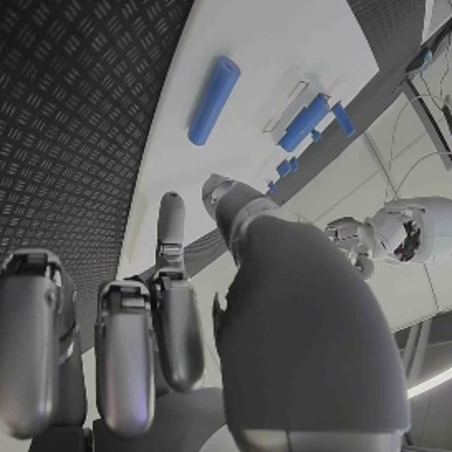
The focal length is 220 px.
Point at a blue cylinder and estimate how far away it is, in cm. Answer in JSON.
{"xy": [226, 72], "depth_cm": 10.0}
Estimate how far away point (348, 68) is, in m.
0.195
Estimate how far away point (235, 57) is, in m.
0.110
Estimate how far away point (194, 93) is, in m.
0.118
